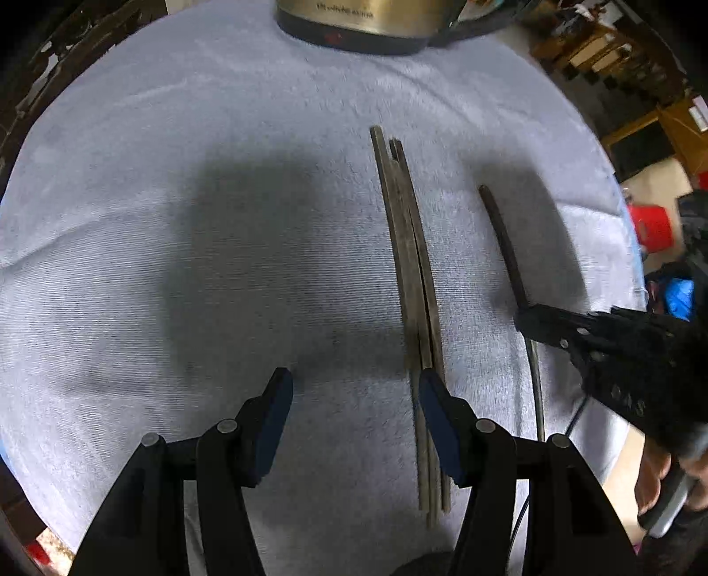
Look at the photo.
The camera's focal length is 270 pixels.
Q: what is distance of the spot at (391, 84) to the camera
A: 16.4 centimeters
Q: Estimate how far from the lens the spot at (411, 291) is.
A: 14.8 centimeters
Q: From the camera, how far is the spot at (540, 173)?
A: 19.2 centimeters
Q: Work out how far the spot at (194, 205) is from the camera's viewpoint.
A: 12.7 centimeters
Q: Tell me the distance from the camera to the spot at (271, 530).
A: 11.6 centimeters
Q: Work out how far the spot at (556, 240) is from the camera's viewpoint.
A: 18.6 centimeters
Q: Tell me the distance between the spot at (391, 84) and the spot at (411, 291).
A: 16.9 centimeters
